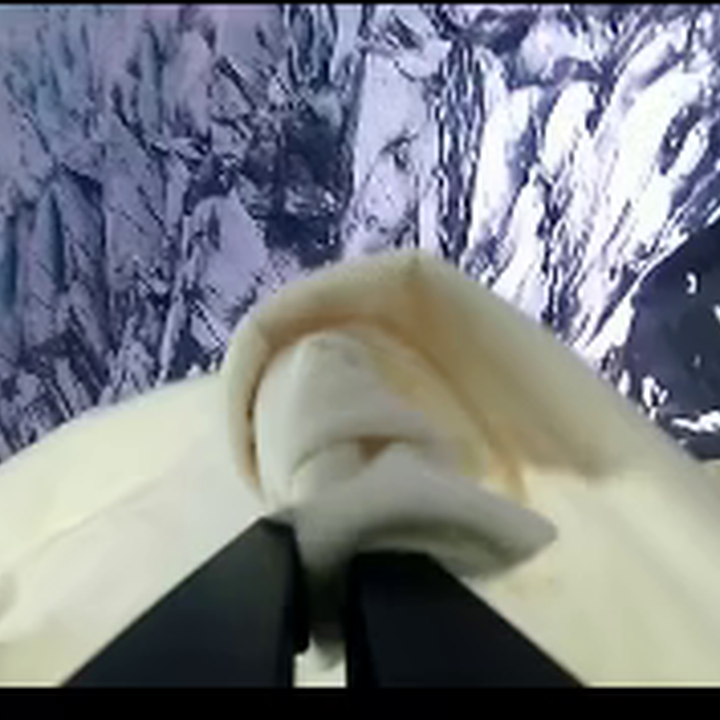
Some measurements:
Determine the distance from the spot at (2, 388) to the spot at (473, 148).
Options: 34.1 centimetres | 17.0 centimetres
34.1 centimetres
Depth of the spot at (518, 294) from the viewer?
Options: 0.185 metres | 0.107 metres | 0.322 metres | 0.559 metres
0.322 metres
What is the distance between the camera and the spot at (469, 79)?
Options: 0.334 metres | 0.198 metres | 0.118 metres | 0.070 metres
0.334 metres
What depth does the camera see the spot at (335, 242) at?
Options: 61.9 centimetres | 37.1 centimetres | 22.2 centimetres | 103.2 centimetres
37.1 centimetres
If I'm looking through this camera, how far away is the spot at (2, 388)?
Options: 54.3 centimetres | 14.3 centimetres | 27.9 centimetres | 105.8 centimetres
54.3 centimetres
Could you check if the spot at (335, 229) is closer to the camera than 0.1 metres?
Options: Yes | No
No
